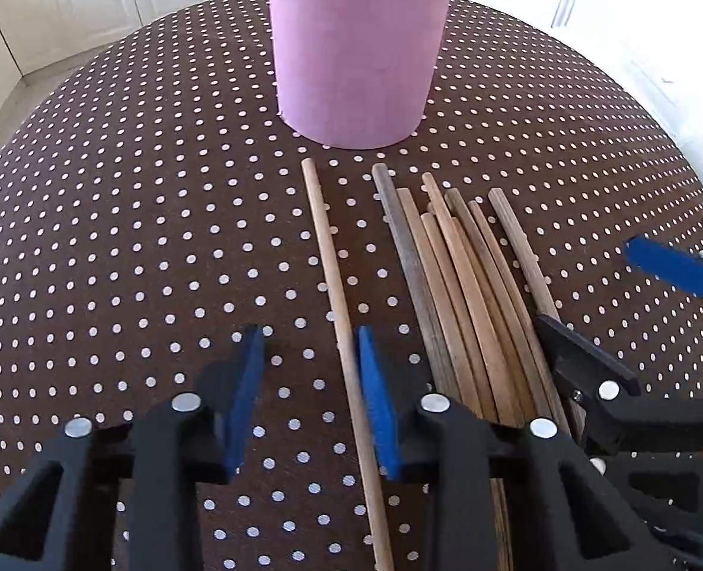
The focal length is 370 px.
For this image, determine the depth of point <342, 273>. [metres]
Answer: 0.121m
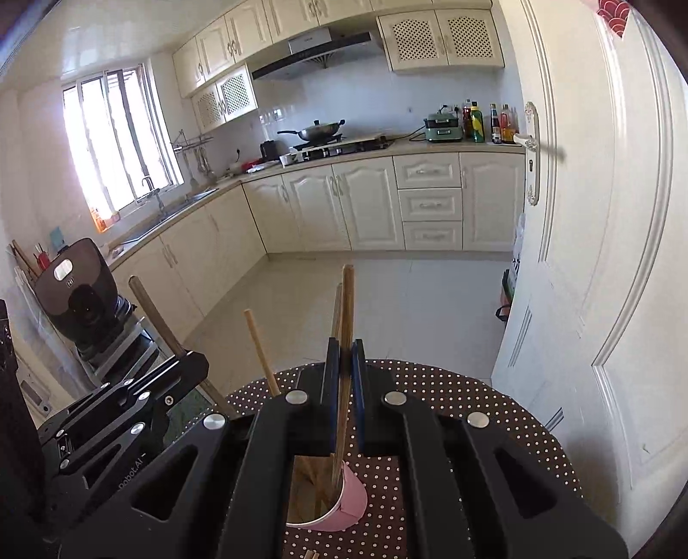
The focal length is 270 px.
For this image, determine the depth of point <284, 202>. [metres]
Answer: 1.882m
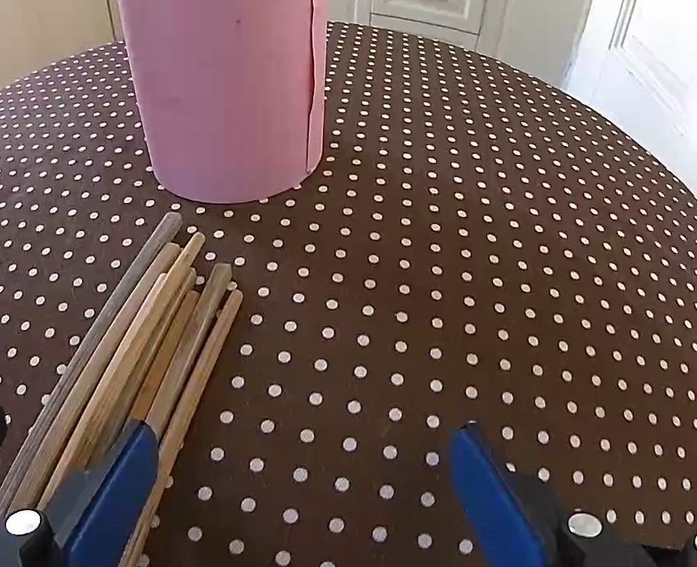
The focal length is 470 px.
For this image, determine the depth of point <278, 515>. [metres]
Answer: 0.117m
